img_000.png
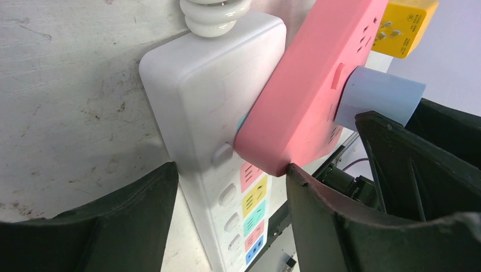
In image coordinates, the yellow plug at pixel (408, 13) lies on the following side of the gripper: right.
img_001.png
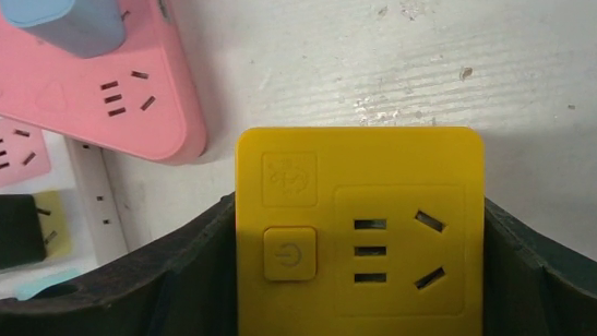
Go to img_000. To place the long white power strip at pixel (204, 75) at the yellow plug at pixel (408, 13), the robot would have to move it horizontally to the right in the image.
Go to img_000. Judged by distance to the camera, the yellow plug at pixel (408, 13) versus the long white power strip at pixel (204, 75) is farther.
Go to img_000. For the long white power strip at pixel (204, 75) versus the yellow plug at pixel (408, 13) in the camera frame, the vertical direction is down.
